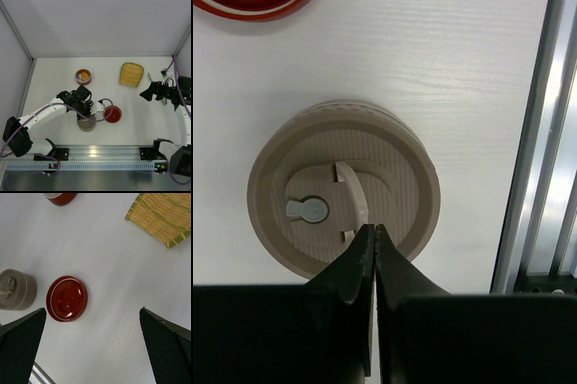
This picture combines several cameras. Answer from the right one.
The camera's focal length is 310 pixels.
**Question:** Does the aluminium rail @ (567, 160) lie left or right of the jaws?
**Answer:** right

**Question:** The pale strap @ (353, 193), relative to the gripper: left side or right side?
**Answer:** left

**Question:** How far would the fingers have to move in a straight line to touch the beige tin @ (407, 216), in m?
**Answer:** 0.048m

